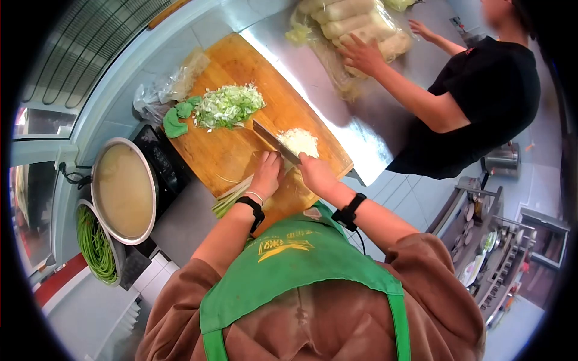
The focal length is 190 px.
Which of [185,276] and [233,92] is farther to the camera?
[233,92]

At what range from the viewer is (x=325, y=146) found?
23.53 inches

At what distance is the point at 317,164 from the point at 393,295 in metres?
0.351

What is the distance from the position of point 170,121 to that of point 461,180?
9.584 feet

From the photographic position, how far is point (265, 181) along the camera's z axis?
0.504 meters

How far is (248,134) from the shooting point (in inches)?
22.06

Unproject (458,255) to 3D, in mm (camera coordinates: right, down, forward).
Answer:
(2167, 972, 1540)

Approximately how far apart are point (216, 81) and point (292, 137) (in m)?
0.325

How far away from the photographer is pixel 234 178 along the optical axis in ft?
1.885

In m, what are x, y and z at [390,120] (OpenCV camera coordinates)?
(0.389, -0.242, 0.640)

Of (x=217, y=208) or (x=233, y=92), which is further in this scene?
(x=217, y=208)

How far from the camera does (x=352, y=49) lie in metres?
0.471

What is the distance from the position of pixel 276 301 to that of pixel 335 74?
26.71 inches

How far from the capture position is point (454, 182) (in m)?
1.710

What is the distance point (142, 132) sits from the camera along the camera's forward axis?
1.521 feet

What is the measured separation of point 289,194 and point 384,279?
17.66 inches

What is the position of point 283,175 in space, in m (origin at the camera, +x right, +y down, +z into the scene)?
(-0.031, -0.019, 0.596)

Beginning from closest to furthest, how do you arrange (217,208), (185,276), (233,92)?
(185,276), (233,92), (217,208)

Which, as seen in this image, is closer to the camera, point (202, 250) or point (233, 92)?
point (202, 250)

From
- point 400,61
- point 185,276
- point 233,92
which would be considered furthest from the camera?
point 400,61

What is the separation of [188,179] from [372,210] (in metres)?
0.552

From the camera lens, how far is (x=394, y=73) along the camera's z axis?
15.09 inches

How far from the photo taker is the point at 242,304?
0.495ft
